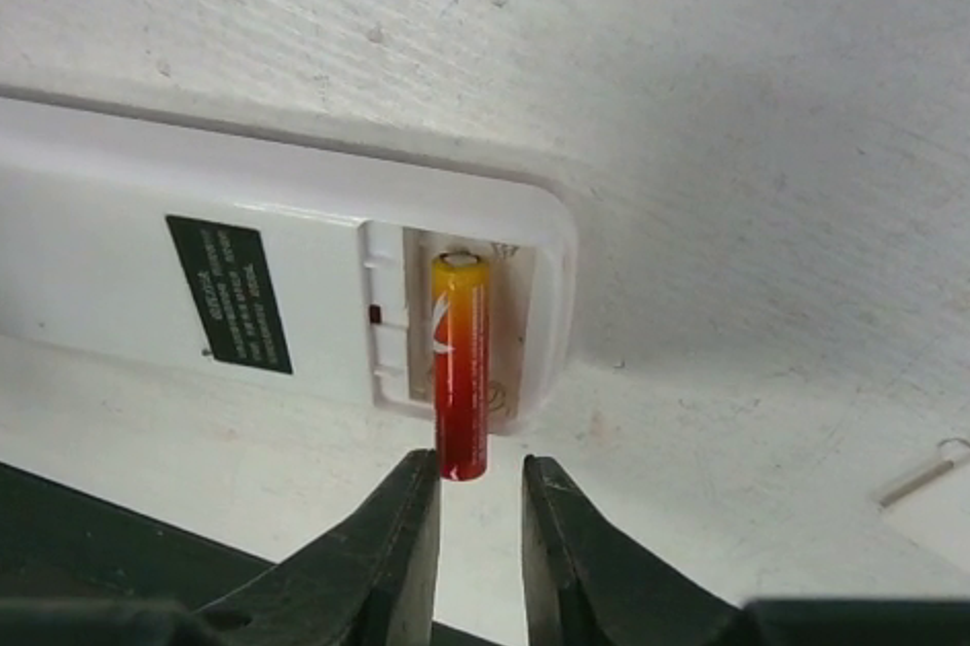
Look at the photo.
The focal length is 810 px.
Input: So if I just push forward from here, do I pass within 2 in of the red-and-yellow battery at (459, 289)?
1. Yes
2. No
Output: 1. Yes
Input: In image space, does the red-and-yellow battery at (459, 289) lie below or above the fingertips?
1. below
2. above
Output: 2. above
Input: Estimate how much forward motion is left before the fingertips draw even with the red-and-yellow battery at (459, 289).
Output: 0.5 in
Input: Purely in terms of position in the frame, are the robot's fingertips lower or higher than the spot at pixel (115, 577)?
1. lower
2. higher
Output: 2. higher
